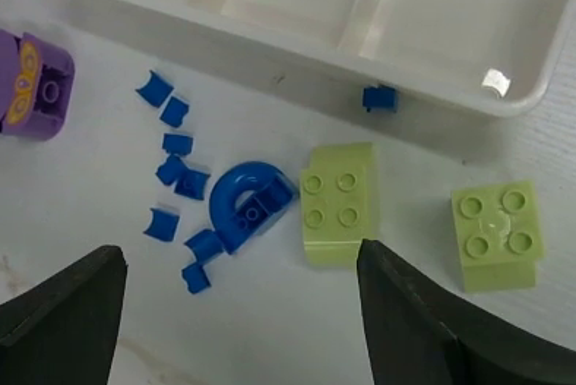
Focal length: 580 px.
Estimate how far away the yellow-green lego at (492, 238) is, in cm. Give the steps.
Actual size: about 3.1 cm
Edges: (458, 243), (539, 232)
Size in the image = sqrt((539 - 458)^2 + (243 - 232)^2) = 82 px
Depth = focal length * actual size / size in the image = 580 * 3.1 / 82 = 21.9 cm
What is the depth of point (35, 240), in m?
0.369
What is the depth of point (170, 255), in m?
0.337
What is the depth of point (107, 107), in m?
0.360
